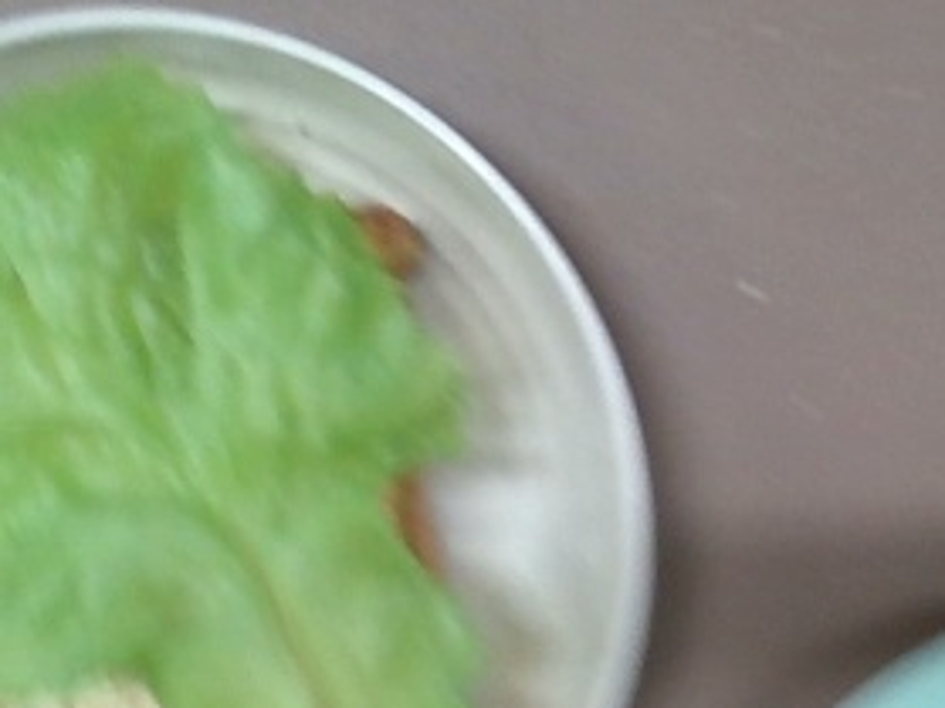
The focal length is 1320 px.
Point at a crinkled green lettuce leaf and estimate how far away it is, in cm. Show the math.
Position in the image: (127, 398)
Endpoints: (23, 699), (372, 258)
Size in the image = sqrt((372 - 23)^2 + (699 - 258)^2) = 562 px
True size: about 10.0 cm
Depth = focal length * true size / size in the image = 1320 * 10.0 / 562 = 23.5 cm
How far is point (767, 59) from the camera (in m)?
0.268
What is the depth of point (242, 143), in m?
0.246
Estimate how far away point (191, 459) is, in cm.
24.5
